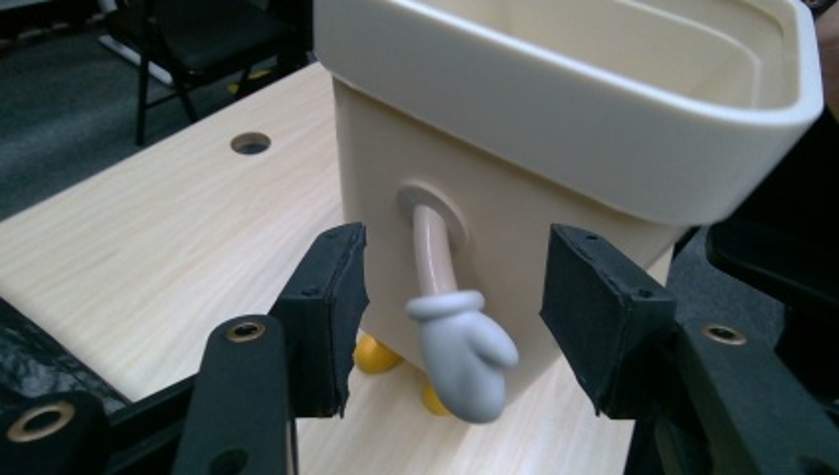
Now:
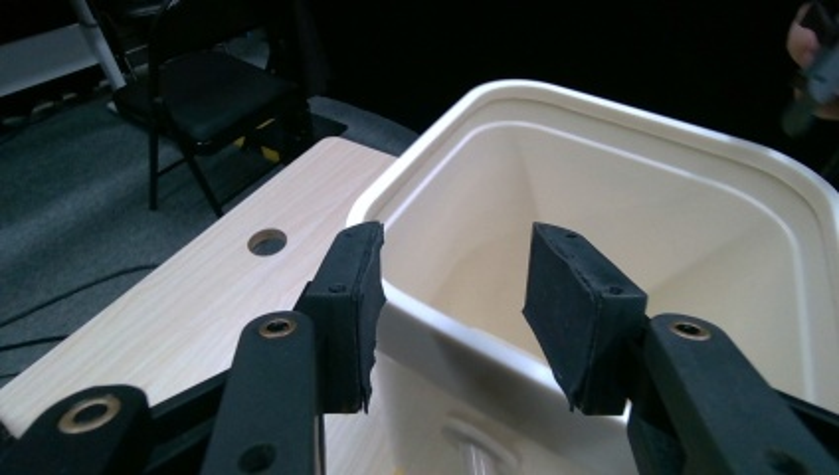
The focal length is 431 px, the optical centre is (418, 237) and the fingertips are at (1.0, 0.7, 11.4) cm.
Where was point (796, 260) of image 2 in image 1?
[756, 77]
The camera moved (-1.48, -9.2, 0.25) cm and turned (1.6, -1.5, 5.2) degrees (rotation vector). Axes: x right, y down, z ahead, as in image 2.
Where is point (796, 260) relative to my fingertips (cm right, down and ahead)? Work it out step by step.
Same point in image 1: (756, 77)
Lens distortion: small
Corrected for the turn = (756, 77) rotated by (-1.6, 1.5, -5.2) degrees = (755, 57)
Parallax in y = 57 - 260 = -203 px
Pixels from centre = 57 - 237 = -180 px
Depth = (focal length · move down - pixels from centre · move ahead) / parallax = (431 · (-9.2) - (-180) · 0.25) / (-203) = (-3965.2 - (-45)) / (-203) = -3920.2 / (-203) = 19.3 cm
Right of the camera ≈ 17.1 cm
Down from the camera ≈ 1.0 cm
Offset = (right, down, depth) - fingertips = (17.1, 1.0, 19.3) - (1.0, 0.7, 11.4) = (16.1, 0.3, 7.9) cm
Would closing now pinch that exact spot? no
